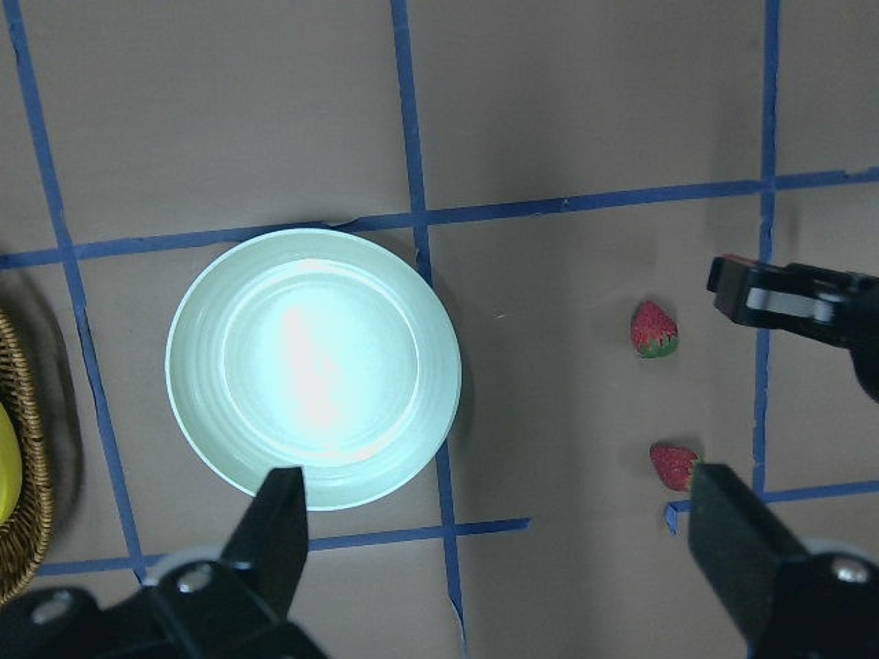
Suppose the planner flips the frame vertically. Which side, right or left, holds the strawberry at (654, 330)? right
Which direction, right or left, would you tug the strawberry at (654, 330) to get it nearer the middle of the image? left
